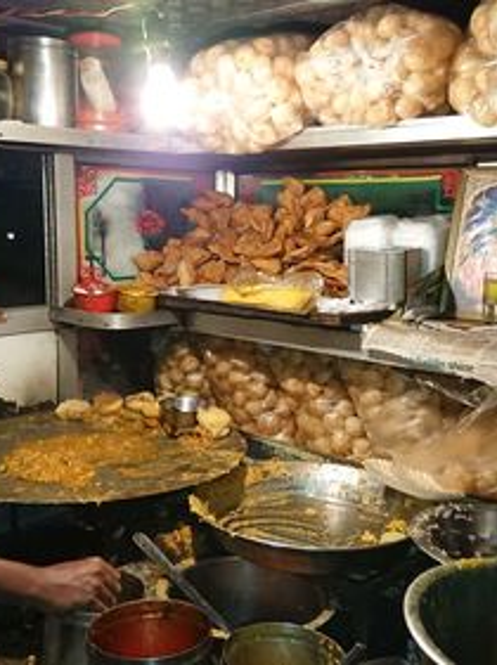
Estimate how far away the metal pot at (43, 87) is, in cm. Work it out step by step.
Edge pixels: (43, 35), (43, 126)
Real size ≈ 39.3 cm
Size in the image = 126 - 35 = 91 px
Focal length ≈ 750 px
Depth = focal length × real size / size in the image = 750 × 39.3 / 91 = 323.9 cm
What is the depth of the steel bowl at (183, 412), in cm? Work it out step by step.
Edge pixels: (180, 393), (180, 435)
Real size ≈ 18.3 cm
Size in the image = 435 - 393 = 42 px
Depth = focal length × real size / size in the image = 750 × 18.3 / 42 = 326.8 cm
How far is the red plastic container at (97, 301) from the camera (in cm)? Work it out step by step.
Edge pixels: (72, 301), (117, 301)
Real size ≈ 21.0 cm
Size in the image = 117 - 72 = 45 px
Depth = focal length × real size / size in the image = 750 × 21.0 / 45 = 350.0 cm
